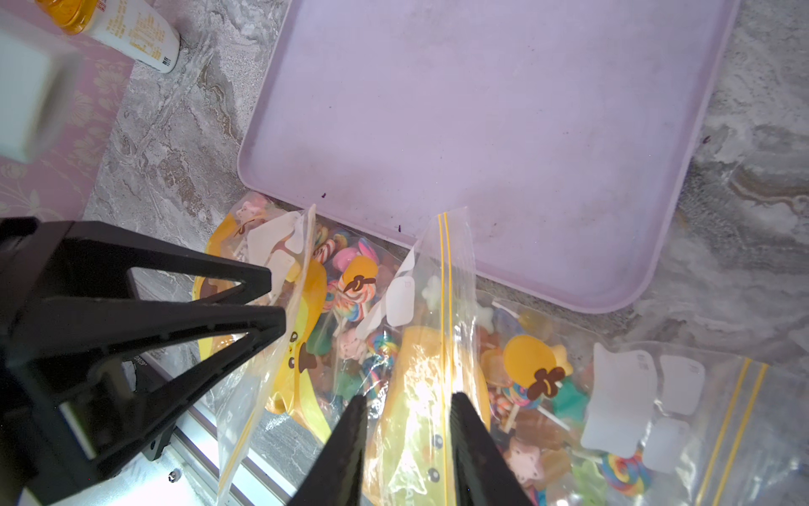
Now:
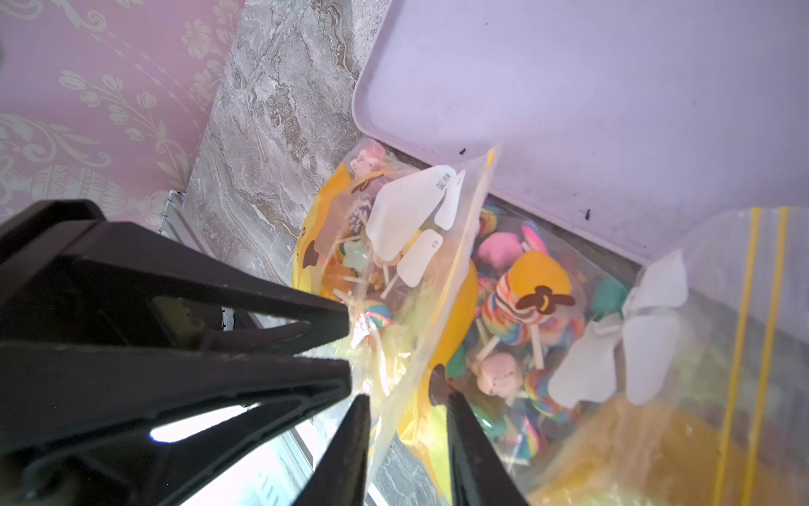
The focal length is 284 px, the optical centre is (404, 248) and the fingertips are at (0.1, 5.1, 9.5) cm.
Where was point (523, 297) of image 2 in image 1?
[348, 285]
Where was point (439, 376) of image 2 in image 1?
[303, 350]
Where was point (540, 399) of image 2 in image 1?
[377, 352]
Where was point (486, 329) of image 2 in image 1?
[338, 315]
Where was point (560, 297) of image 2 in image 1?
[367, 280]
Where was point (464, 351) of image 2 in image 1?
[327, 335]
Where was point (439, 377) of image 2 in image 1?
[303, 351]
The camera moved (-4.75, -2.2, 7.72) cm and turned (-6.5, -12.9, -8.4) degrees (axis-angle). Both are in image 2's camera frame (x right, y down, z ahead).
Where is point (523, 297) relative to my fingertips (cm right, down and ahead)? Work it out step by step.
Same point in image 1: (348, 285)
Lens distortion: small
Corrected for the turn = (348, 285) rotated by (6.5, 12.9, 8.4) degrees = (410, 248)
Shift in x = 410 - 523 = -113 px
Pixels from centre = 410 - 404 = 6 px
Depth = (focal length * move right - pixels from centre * move ahead) / shift = (284 * (-4.75) - 6 * 7.72) / (-113) = (-1349 - 46.32) / (-113) = -1395.32 / (-113) = 12.3 cm
Right of the camera = (x - centre x) * depth / focal length = (523 - 404) * 12.3 / 284 = 5.2 cm
Down from the camera = (y - centre y) * depth / focal length = (297 - 248) * 12.3 / 284 = 2.1 cm
From the fingertips = (right, down, depth) - fingertips = (5.2, 2.1, 12.3) - (0.1, 5.1, 9.5) = (5.1, -3.0, 2.8) cm
Between the fingers? no
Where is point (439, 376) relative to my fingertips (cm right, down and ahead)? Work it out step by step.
Same point in image 1: (303, 350)
Lens distortion: small
Corrected for the turn = (303, 350) rotated by (6.5, 12.9, 8.4) degrees = (362, 301)
Shift in x = 362 - 439 = -77 px
Pixels from centre = 362 - 404 = -42 px
Depth = (focal length * move right - pixels from centre * move ahead) / shift = (284 * (-4.75) - (-42) * 7.72) / (-77) = (-1349 - (-324.24)) / (-77) = -1024.76 / (-77) = 13.3 cm
Right of the camera: about 1.7 cm
Down from the camera: about 5.6 cm
From the fingertips = (right, down, depth) - fingertips = (1.7, 5.6, 13.3) - (0.1, 5.1, 9.5) = (1.6, 0.5, 3.8) cm
Between the fingers? no
